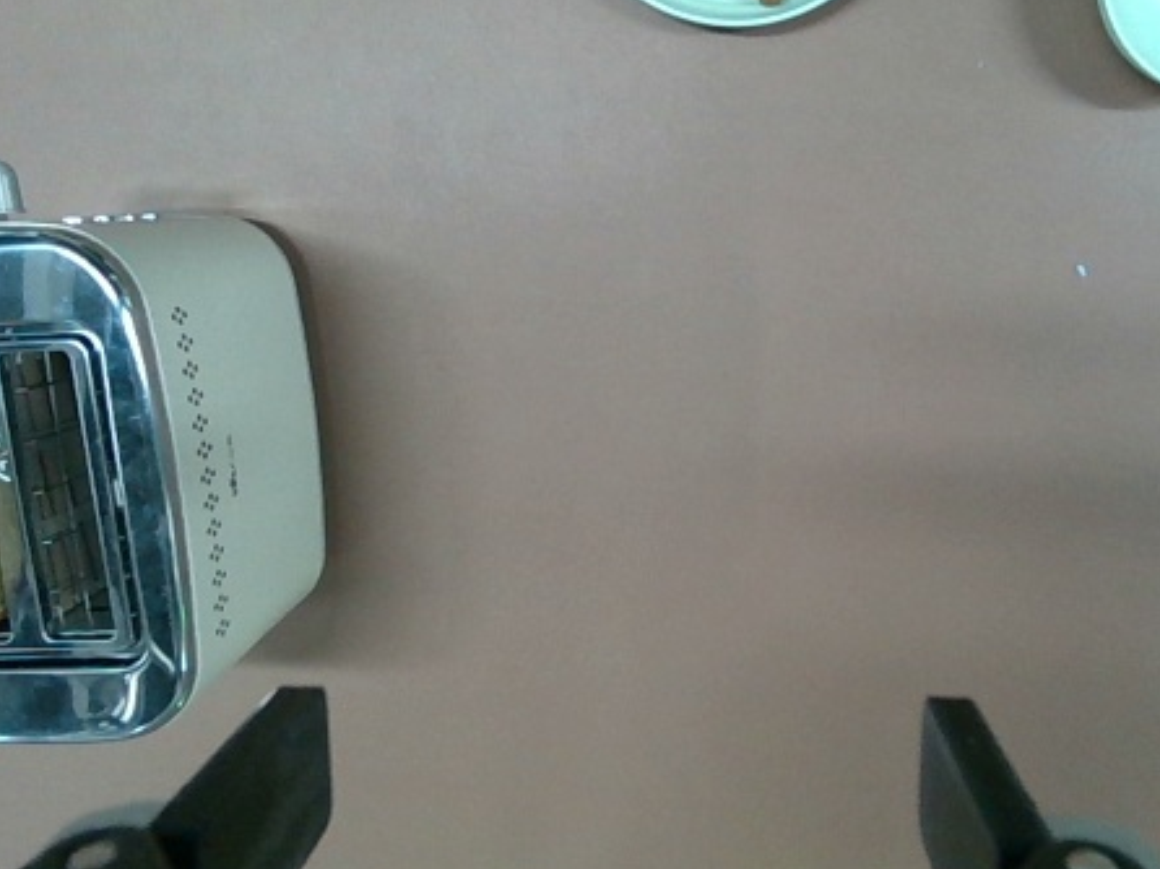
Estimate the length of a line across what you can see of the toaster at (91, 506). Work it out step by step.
Real span ≈ 24.9 cm
Edge pixels: (65, 219), (112, 737)
Apparent span = √((112 − 65)² + (737 − 219)²) = 520 px
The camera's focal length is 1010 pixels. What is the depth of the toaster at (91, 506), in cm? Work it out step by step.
Depth = focal length × real span / apparent span = 1010 × 24.9 / 520 = 48.4 cm
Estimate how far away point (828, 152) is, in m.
0.59
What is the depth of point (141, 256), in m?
0.47
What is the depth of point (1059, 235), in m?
0.59
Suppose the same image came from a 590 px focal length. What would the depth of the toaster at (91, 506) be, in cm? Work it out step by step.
Depth = focal length × real span / apparent span = 590 × 24.9 / 520 = 28.3 cm
